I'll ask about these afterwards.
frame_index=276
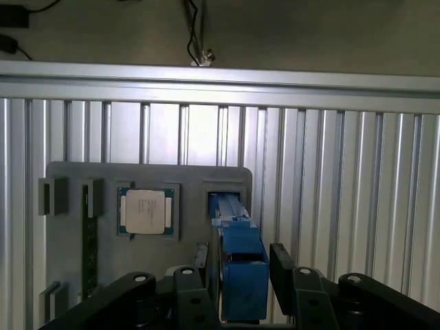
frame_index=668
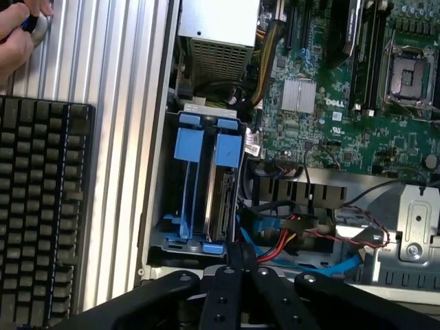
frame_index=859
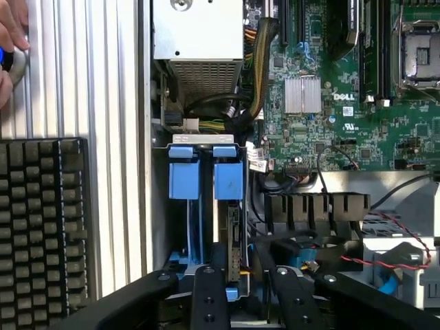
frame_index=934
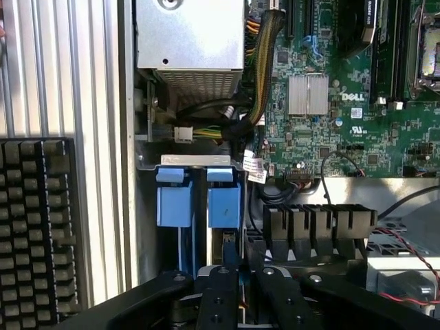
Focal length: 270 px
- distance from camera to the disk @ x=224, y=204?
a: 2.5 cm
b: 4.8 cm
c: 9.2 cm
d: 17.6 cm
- d
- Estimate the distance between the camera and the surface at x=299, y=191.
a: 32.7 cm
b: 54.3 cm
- a
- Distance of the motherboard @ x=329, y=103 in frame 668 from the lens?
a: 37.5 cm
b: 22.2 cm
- a
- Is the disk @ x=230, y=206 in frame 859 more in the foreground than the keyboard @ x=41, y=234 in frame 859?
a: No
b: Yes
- b
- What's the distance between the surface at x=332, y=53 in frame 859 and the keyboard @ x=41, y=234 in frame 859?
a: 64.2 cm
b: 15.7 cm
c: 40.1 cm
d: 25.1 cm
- c
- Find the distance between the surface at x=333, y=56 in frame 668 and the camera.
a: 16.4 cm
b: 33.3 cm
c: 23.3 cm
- b
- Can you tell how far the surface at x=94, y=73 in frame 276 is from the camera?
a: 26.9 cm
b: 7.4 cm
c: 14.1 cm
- a
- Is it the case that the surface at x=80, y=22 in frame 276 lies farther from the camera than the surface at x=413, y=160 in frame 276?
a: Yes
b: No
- a
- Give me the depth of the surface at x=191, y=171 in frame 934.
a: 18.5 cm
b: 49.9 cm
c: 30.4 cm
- a
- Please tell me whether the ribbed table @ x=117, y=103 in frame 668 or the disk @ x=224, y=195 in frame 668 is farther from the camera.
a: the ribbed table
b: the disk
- a
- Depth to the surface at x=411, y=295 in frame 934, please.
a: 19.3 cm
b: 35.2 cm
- a
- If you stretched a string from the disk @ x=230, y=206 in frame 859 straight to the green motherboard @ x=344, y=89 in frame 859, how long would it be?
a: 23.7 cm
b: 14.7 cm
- a
